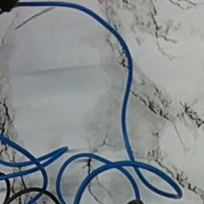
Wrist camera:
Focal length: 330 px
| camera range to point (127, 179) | 159 millimetres |
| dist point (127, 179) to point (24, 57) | 95 millimetres |
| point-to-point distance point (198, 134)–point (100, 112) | 52 millimetres |
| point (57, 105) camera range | 179 millimetres |
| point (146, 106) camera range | 172 millimetres |
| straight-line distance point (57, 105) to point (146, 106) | 48 millimetres |
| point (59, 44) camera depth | 194 millimetres |
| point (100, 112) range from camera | 174 millimetres |
